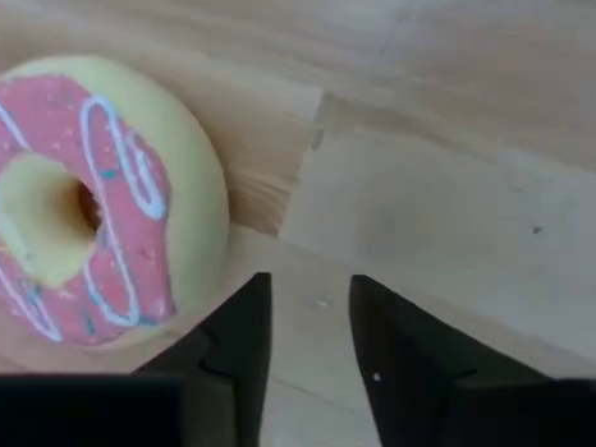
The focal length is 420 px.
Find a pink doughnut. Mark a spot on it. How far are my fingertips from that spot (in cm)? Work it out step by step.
Where the fingertips would meet: pixel (313, 291), depth ≈ 10.9 cm
Pink doughnut: pixel (37, 115), depth ≈ 10.3 cm
Ahead = object depth - fingertip depth = 10.3 - 10.9 = -0.6 cm
Right of the fingertips ≈ -6.9 cm
Down from the fingertips ≈ -4.5 cm
Straight-line distance = √(ahead² + right² + down²) = √((-0.6)² + (-6.9)² + (-4.5)²) = 8.3 cm
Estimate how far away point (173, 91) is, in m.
0.122
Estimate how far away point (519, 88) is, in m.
0.099
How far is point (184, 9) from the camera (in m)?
0.116
